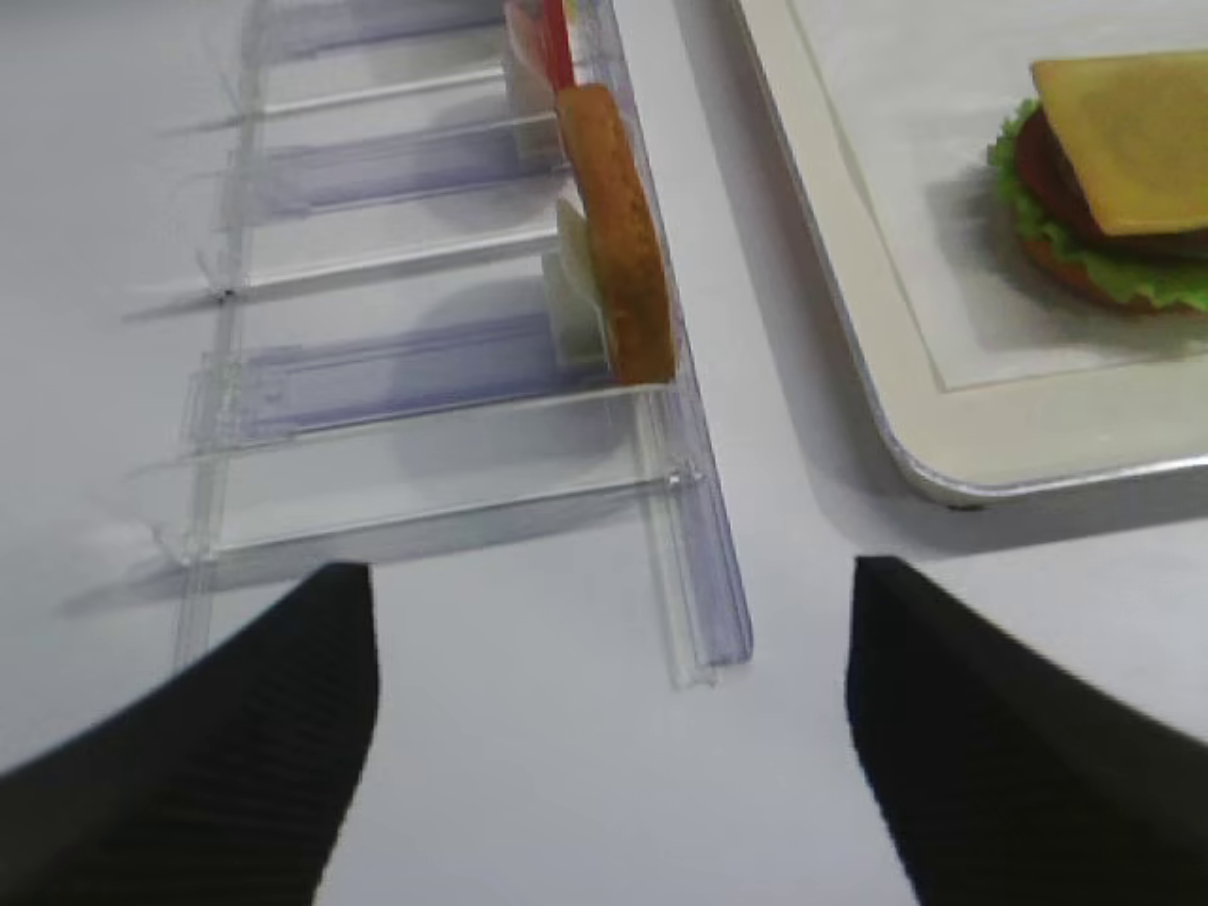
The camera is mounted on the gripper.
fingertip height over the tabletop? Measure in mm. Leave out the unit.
165
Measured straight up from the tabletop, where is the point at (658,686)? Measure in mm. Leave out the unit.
0
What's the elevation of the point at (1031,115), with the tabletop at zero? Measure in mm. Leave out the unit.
31
